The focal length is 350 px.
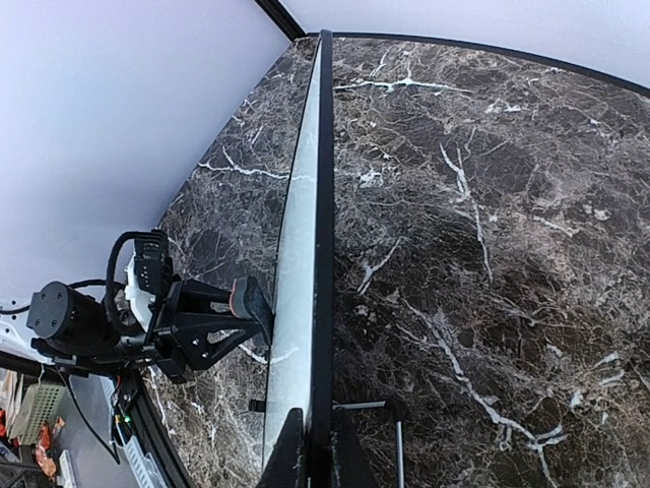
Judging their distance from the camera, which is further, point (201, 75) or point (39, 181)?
point (201, 75)

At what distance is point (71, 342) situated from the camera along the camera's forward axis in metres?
0.257

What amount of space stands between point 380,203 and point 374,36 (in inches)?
13.64

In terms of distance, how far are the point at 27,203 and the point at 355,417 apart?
0.676 metres

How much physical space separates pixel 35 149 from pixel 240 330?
1.786 feet

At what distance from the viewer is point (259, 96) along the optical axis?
641 millimetres

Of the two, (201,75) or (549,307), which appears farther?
(201,75)

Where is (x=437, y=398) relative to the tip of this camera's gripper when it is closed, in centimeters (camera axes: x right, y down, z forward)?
(10.6, 8.2, 17.9)

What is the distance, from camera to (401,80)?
445 mm

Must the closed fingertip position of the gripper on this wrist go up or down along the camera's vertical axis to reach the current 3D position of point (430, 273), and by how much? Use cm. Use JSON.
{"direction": "up", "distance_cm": 2.4}

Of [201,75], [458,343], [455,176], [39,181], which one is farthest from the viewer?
[201,75]

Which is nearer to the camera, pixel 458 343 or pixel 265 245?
pixel 458 343

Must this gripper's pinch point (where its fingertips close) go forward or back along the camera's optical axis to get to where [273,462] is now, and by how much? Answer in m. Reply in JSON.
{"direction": "back", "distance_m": 0.029}

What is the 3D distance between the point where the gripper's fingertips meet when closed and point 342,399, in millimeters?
249

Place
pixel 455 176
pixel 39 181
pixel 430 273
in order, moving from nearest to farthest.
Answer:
pixel 430 273
pixel 455 176
pixel 39 181

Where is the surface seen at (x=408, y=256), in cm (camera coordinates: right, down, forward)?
(9.3, 1.2, 34.2)

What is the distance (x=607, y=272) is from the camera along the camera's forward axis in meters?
0.224

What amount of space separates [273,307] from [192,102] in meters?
0.490

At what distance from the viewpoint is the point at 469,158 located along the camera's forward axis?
0.343 m

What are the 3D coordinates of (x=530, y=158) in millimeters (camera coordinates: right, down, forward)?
(220, -88, 302)

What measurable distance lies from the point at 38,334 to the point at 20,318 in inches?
3.37

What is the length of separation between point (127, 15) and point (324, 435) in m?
0.717

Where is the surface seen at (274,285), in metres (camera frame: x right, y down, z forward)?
(-0.051, 0.050, 0.424)

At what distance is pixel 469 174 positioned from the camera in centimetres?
33.7

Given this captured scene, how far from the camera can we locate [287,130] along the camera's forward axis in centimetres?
53.7

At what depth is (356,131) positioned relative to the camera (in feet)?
1.484

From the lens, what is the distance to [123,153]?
1.977 ft
